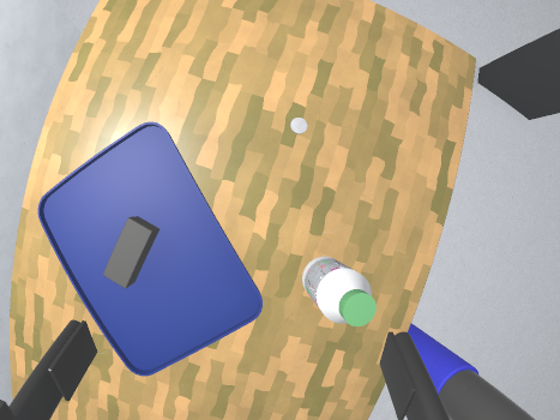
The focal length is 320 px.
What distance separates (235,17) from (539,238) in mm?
1762

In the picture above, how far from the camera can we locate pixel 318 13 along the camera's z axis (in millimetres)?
371

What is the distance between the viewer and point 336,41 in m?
0.374

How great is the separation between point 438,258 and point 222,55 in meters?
1.211

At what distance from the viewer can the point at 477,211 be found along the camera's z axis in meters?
1.258

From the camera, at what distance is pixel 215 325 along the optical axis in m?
0.358

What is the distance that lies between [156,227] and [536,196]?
5.811 feet

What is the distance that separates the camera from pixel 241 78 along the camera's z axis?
1.185ft

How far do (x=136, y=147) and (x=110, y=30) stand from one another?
6.87 inches

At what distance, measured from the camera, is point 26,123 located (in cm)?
62.3

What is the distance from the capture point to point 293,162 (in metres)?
0.370

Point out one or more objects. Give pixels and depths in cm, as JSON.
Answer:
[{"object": "box", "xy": [131, 251], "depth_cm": 31.3}, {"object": "tray", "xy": [178, 268], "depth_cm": 35.3}, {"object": "coin", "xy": [299, 125], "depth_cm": 36.8}, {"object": "bottle", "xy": [339, 292], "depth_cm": 27.0}]

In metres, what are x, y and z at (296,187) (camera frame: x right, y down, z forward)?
(0.019, -0.026, 0.370)

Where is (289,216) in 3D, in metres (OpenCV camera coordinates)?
(0.011, 0.008, 0.370)

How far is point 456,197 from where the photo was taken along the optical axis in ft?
4.074
